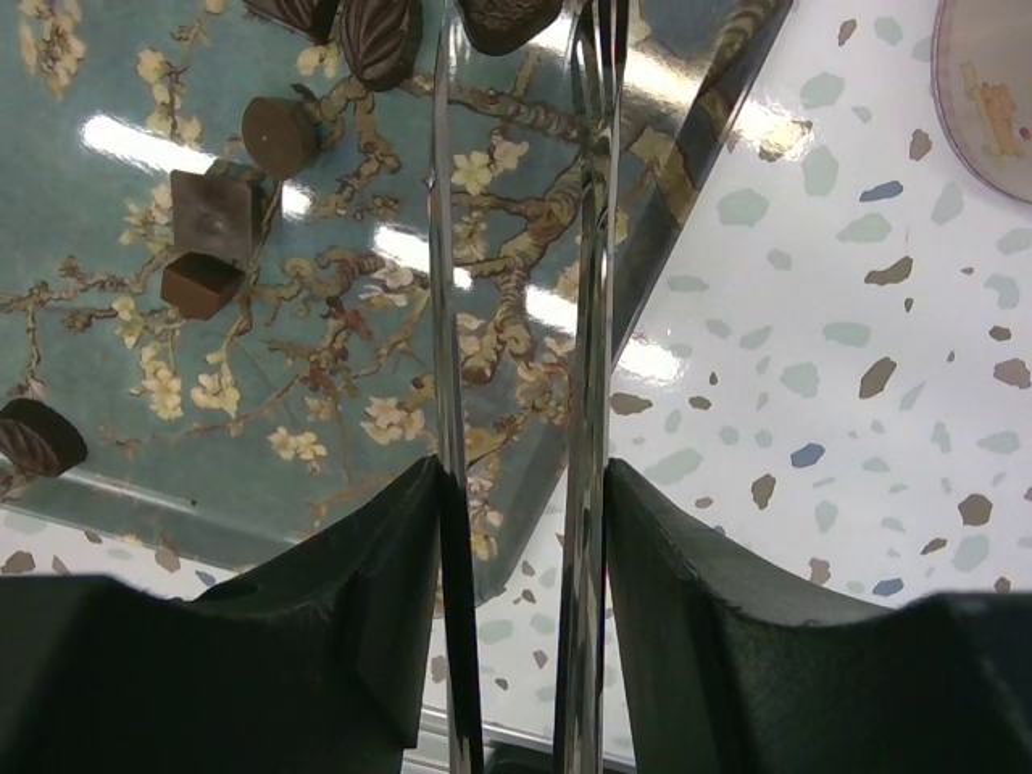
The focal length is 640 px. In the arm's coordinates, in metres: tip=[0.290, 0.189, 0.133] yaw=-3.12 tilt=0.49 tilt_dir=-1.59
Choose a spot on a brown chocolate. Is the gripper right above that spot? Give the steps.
Brown chocolate: at (41, 442)
Spot straight below the gripper: (519, 332)
Offset right in the picture ≈ -0.199 m
Offset up in the picture ≈ -0.042 m
Picture right, in the arm's axes = (cos(yaw), sin(yaw)) = (cos(-3.12), sin(-3.12)) = (-1.000, -0.022)
Picture up, in the arm's axes = (-sin(yaw), cos(yaw)) = (0.022, -1.000)
Move = offset right * picture right + offset up * picture up = -0.199 * (-1.000, -0.022) + (-0.042) * (0.022, -1.000) = (0.198, 0.046) m
Target = tip + move = (0.290, 0.189) + (0.198, 0.046) = (0.488, 0.235) m
Length of the move = sqrt(0.198^2 + 0.046^2) = 0.203 m
Lined up (within 0.02 m)? 0.203 >= 0.02, so no
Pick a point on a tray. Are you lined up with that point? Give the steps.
Tray: at (242, 428)
Spot straight below the gripper: (519, 332)
Offset right in the picture ≈ -0.120 m
Offset up in the picture ≈ -0.042 m
Picture right, in the arm's axes = (cos(yaw), sin(yaw)) = (cos(-3.12), sin(-3.12)) = (-1.000, -0.022)
Picture up, in the arm's axes = (-sin(yaw), cos(yaw)) = (0.022, -1.000)
Move = offset right * picture right + offset up * picture up = -0.120 * (-1.000, -0.022) + (-0.042) * (0.022, -1.000) = (0.119, 0.045) m
Target = tip + move = (0.290, 0.189) + (0.119, 0.045) = (0.409, 0.234) m
Length of the move = sqrt(0.119^2 + 0.045^2) = 0.127 m
Lined up (within 0.02 m)? 0.127 >= 0.02, so no
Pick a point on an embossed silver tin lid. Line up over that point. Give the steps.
Embossed silver tin lid: at (984, 36)
Spot straight below the gripper: (519, 332)
Offset right in the picture ≈ 0.152 m
Offset up in the picture ≈ 0.104 m
Picture right, in the arm's axes = (cos(yaw), sin(yaw)) = (cos(-3.12), sin(-3.12)) = (-1.000, -0.022)
Picture up, in the arm's axes = (-sin(yaw), cos(yaw)) = (0.022, -1.000)
Move = offset right * picture right + offset up * picture up = 0.152 * (-1.000, -0.022) + 0.104 * (0.022, -1.000) = (-0.150, -0.107) m
Target = tip + move = (0.290, 0.189) + (-0.150, -0.107) = (0.140, 0.082) m
Length of the move = sqrt((-0.150)^2 + (-0.107)^2) = 0.184 m
Lined up to begin with (within 0.02 m)? 0.184 >= 0.02, so no
